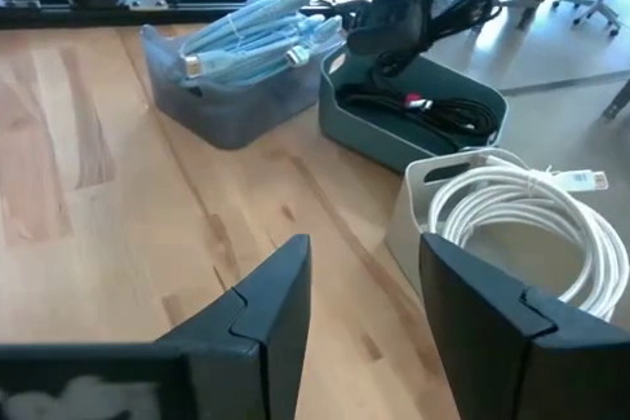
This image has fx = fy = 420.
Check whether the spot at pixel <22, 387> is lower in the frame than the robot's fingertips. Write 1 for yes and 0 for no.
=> 1
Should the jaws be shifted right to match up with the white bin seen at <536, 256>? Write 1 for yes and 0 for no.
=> 1
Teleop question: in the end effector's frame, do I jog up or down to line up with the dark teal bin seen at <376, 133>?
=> down
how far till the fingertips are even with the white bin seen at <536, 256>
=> 0.249 m
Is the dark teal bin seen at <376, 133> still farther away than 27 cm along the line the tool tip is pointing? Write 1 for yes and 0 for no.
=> 1
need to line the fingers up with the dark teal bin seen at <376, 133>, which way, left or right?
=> right
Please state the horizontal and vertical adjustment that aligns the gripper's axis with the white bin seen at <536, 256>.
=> right: 0.178 m, down: 0.146 m
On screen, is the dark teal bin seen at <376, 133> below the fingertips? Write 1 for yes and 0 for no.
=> 0
